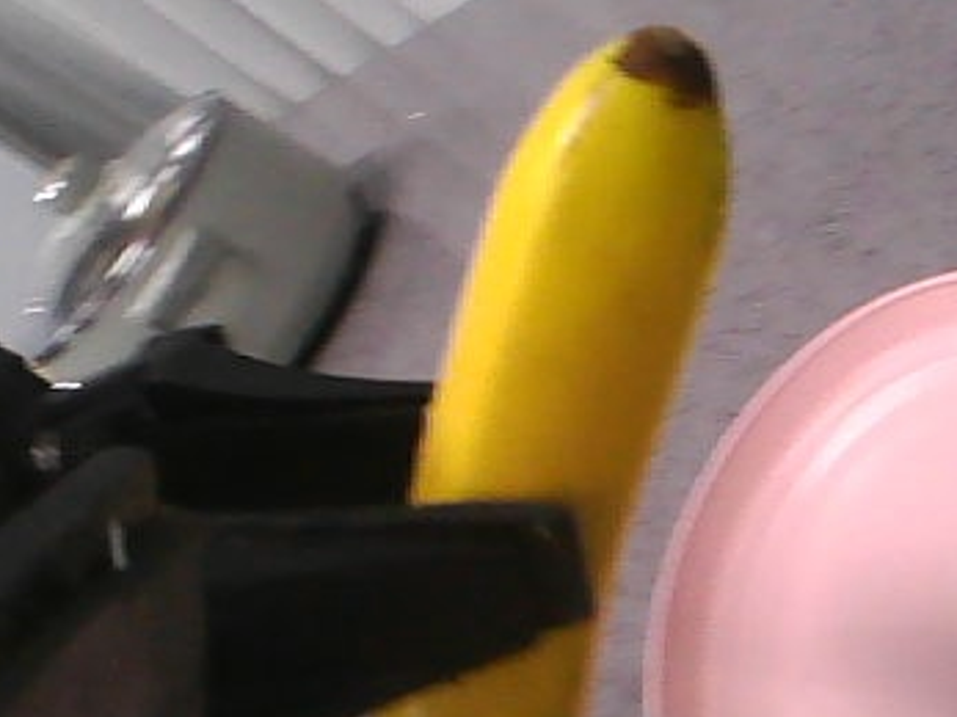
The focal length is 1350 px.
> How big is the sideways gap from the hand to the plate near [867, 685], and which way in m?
right 0.074 m
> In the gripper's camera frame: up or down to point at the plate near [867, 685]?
down
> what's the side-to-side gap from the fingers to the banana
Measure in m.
left 0.003 m
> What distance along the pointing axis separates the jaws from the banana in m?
~0.071 m
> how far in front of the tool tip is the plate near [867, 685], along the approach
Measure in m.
~0.222 m
